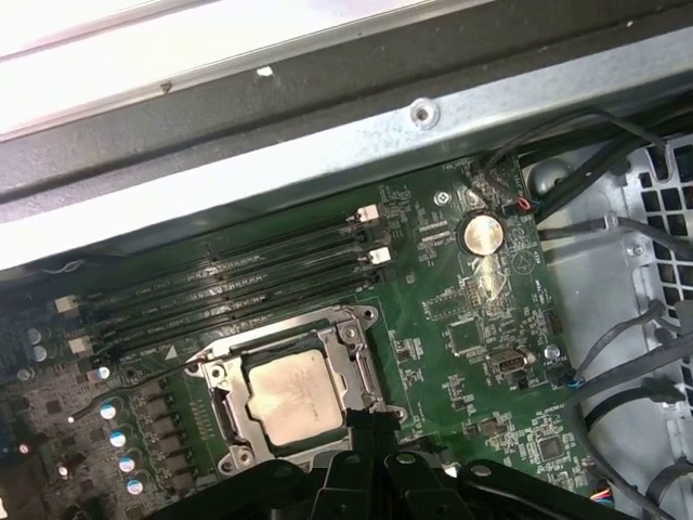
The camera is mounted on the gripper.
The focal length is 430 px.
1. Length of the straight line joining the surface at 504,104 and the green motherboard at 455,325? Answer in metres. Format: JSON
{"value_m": 0.170}
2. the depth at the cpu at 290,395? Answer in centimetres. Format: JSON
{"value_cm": 21.7}
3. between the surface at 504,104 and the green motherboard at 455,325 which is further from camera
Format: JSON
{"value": "green motherboard at 455,325"}
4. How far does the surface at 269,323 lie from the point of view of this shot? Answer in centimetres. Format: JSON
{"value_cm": 22.0}
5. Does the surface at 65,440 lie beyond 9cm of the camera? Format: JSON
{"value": true}
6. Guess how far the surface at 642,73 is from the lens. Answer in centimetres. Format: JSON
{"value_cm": 7.0}
